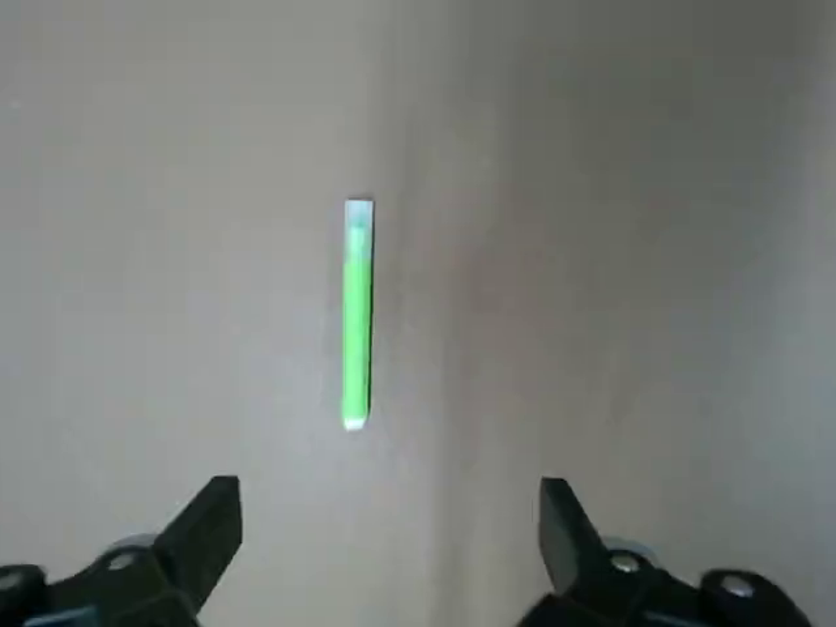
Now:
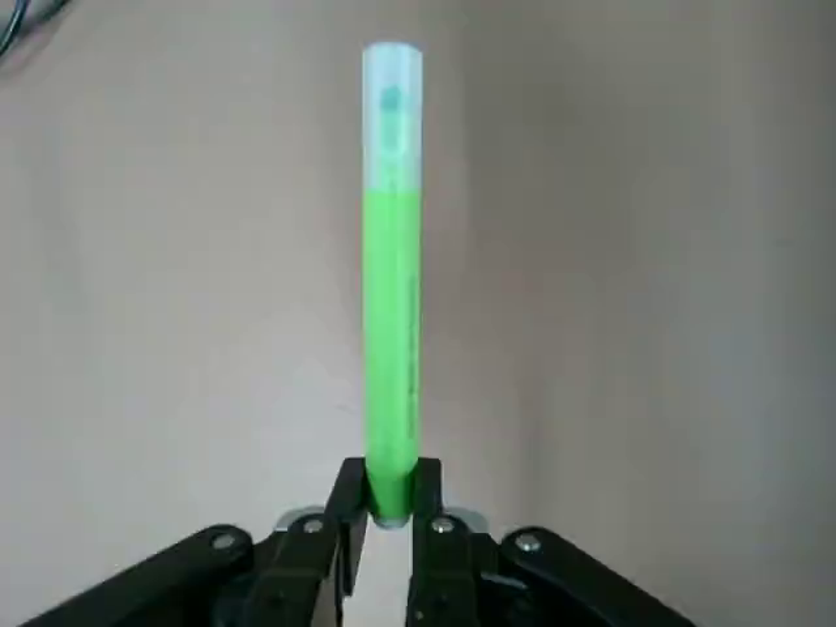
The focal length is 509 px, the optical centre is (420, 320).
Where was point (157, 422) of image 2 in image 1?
[266, 325]
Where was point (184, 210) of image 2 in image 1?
[363, 91]
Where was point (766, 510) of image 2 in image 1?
out of view
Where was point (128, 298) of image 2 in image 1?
[270, 176]
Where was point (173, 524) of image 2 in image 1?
[254, 438]
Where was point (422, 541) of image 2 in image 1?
on the gripper
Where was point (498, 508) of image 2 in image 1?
[610, 509]
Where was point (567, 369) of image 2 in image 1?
[734, 383]
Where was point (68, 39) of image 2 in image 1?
out of view
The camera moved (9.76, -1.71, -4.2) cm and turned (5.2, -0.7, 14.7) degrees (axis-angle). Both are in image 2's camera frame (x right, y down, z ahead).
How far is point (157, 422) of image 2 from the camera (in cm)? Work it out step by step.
Same point in image 1: (266, 325)
Lens distortion: small
With the camera's turn undone = (266, 325) rotated by (-5.2, 0.7, -14.7) degrees = (284, 409)
Shift in x = 284 - 157 = 127 px
Pixels from centre = 284 - 420 = -136 px
Depth = (focal length · move right - pixels from centre · move ahead) / shift = (509 · 9.76 - (-136) · (-4.2)) / 127 = (4967.84 - 571.2) / 127 = 4396.64 / 127 = 34.6 cm
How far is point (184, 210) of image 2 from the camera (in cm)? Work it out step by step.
Same point in image 1: (363, 91)
Lens distortion: small
With the camera's turn undone = (363, 91) rotated by (-5.2, 0.7, -14.7) degrees = (323, 164)
Shift in x = 323 - 184 = 139 px
Pixels from centre = 323 - 420 = -97 px
Depth = (focal length · move right - pixels from centre · move ahead) / shift = (509 · 9.76 - (-97) · (-4.2)) / 139 = (4967.84 - 407.4) / 139 = 4560.44 / 139 = 32.8 cm
